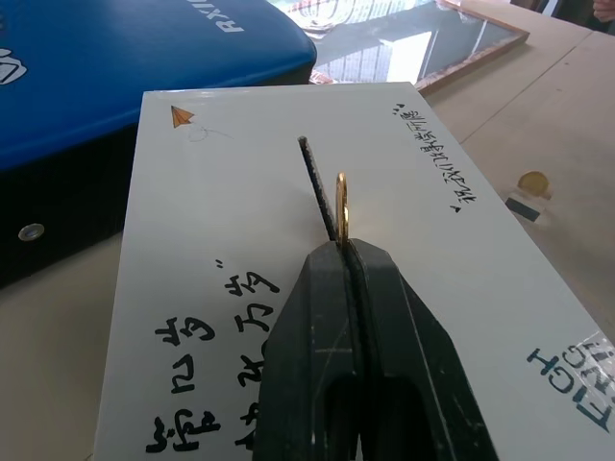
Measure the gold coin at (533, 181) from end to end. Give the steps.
Actual size ~ 2.5 cm
Edges: (522, 176), (547, 189)
Size in pixels = sqrt((547 - 522)**2 + (189 - 176)**2) = 28 px
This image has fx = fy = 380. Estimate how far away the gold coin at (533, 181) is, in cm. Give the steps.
Depth = focal length * actual size / size in pixels = 380 * 2.5 / 28 = 33.9 cm
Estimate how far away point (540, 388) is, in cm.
9.3
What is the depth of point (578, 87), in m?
0.50
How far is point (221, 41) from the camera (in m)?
0.28
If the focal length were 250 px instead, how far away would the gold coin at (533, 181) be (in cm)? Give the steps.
Depth = focal length * actual size / size in pixels = 250 * 2.5 / 28 = 22.3 cm
